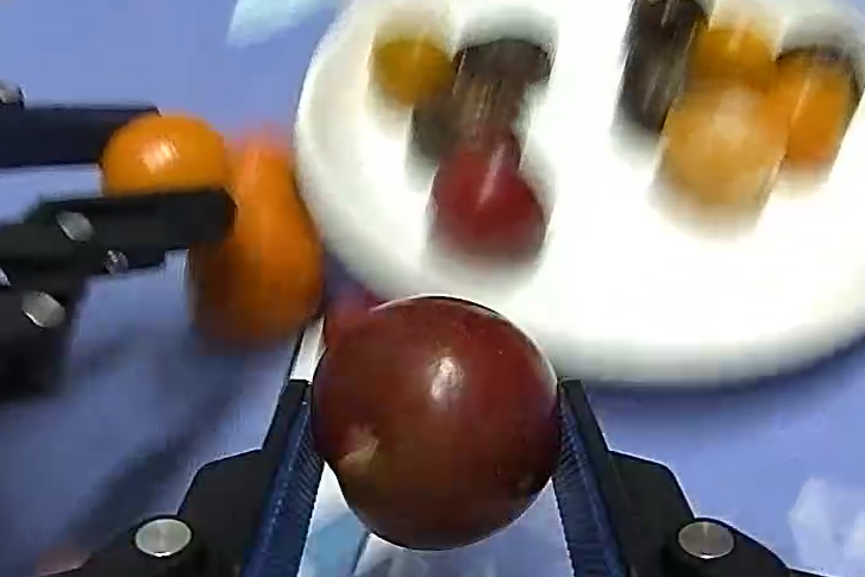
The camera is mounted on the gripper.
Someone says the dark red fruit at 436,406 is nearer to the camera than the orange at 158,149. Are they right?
yes

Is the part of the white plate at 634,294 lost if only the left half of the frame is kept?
yes

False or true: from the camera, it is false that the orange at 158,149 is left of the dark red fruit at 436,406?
false

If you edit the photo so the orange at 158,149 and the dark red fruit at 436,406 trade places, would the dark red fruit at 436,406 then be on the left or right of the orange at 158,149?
left

